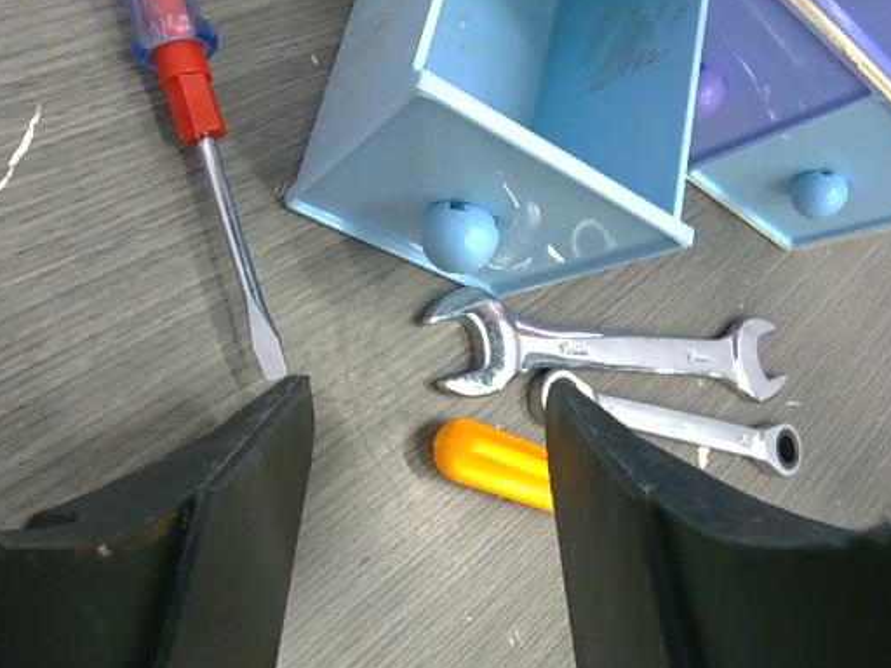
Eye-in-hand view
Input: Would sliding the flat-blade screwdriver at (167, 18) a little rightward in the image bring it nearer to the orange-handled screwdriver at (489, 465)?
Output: yes
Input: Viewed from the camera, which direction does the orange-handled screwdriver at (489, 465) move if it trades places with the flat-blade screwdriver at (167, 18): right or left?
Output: left
